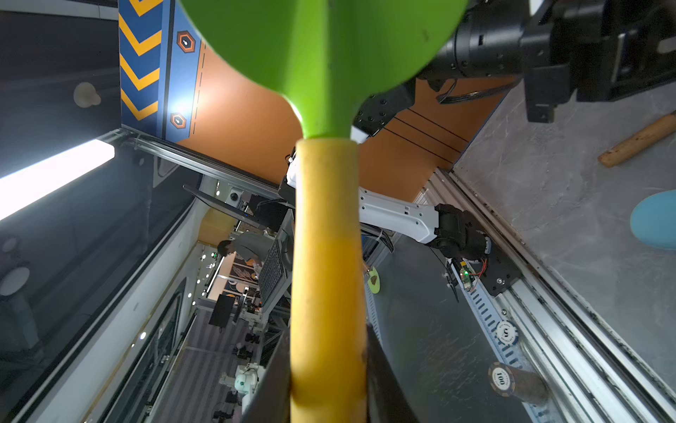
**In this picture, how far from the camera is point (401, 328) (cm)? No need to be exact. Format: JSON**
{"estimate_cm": 70}

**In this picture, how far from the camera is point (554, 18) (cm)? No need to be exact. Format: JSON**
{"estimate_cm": 12}

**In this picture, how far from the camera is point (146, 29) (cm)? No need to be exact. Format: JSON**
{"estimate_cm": 57}

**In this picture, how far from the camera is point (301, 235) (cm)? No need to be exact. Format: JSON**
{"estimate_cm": 7}

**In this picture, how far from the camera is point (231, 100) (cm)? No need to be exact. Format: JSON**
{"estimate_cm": 66}

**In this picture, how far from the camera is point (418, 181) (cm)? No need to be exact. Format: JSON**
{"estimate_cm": 80}

